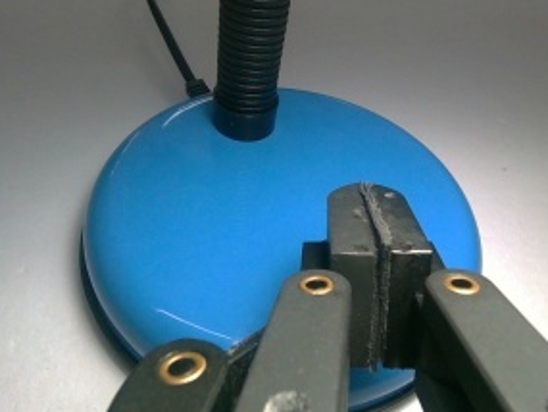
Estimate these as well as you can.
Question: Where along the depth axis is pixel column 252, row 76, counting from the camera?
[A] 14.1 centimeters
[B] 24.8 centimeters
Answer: [A] 14.1 centimeters

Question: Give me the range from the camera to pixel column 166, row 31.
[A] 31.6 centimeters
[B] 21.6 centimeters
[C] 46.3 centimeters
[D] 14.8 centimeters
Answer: [B] 21.6 centimeters

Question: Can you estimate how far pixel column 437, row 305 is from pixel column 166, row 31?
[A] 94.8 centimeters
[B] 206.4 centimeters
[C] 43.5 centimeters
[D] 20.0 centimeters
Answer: [D] 20.0 centimeters

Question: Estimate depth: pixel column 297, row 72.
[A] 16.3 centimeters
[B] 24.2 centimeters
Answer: [B] 24.2 centimeters

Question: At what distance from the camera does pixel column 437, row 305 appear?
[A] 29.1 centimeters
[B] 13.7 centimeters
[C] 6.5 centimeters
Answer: [C] 6.5 centimeters

